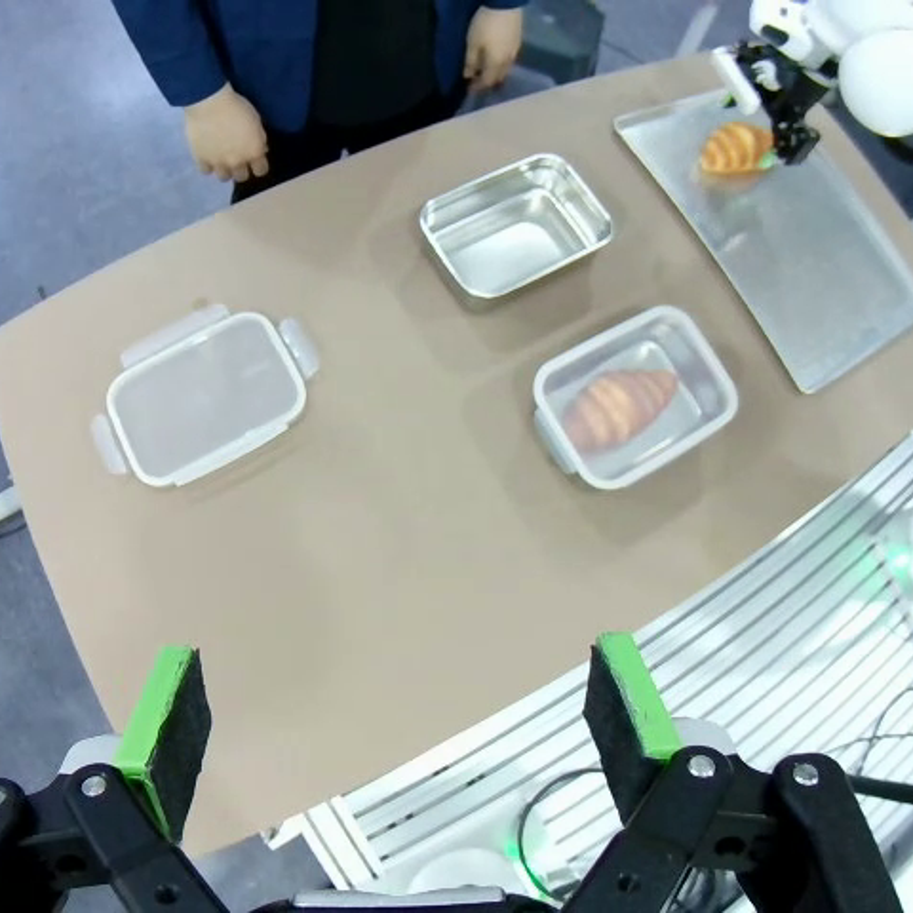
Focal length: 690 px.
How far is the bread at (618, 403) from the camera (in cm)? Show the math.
Real span ≈ 6.6 cm
Endpoints: (595, 380), (643, 428)
Apparent span = √((643 − 595)² + (428 − 380)²) = 68 px
Depth = focal length × real span / apparent span = 690 × 6.6 / 68 = 67.0 cm
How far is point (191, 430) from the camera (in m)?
0.651
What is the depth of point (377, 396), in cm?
67.2
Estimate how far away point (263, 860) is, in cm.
135.3
